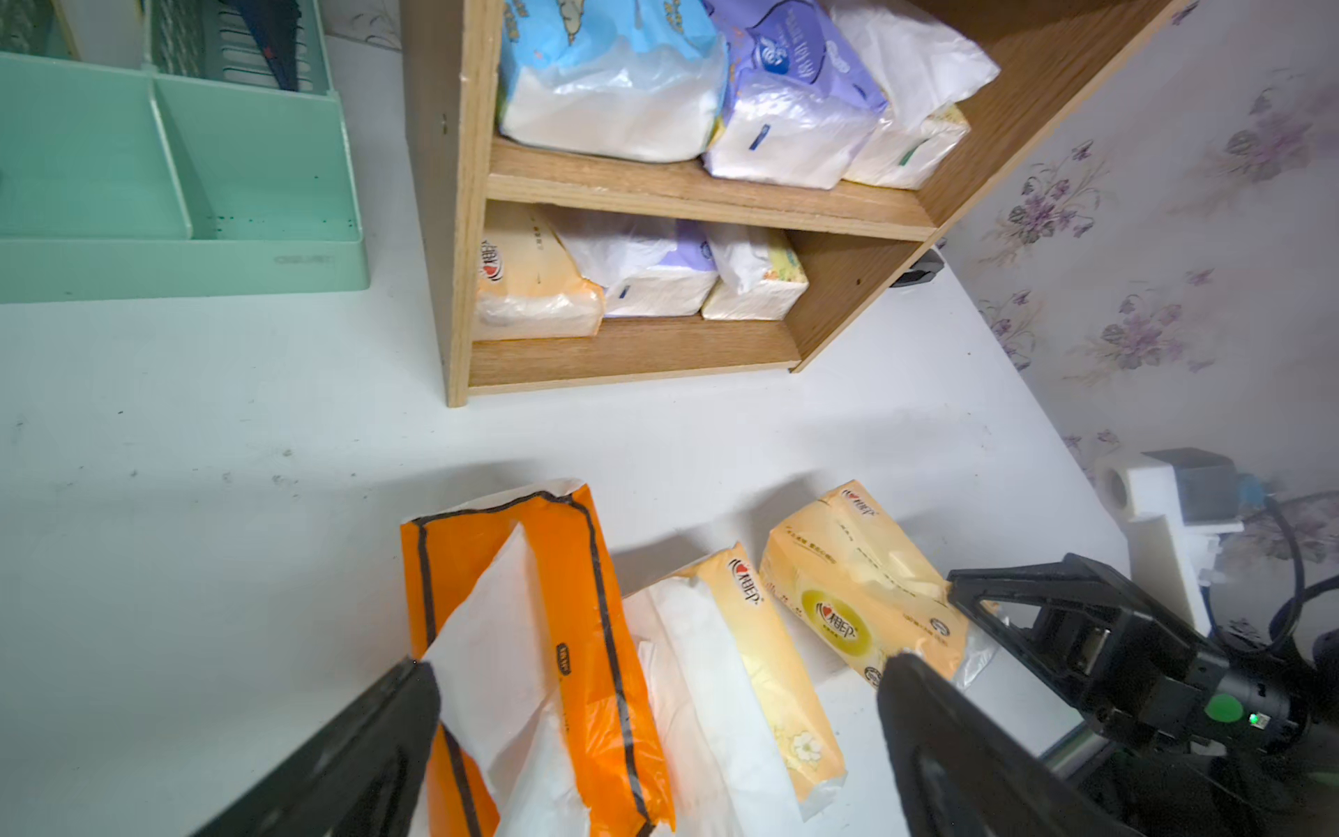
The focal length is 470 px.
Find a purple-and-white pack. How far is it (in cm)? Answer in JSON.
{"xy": [806, 102], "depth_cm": 22.5}
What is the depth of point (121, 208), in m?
0.27
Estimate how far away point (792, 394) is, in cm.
45.3
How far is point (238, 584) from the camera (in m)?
0.23
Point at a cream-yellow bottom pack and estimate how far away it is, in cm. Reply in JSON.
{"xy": [844, 568], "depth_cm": 29.9}
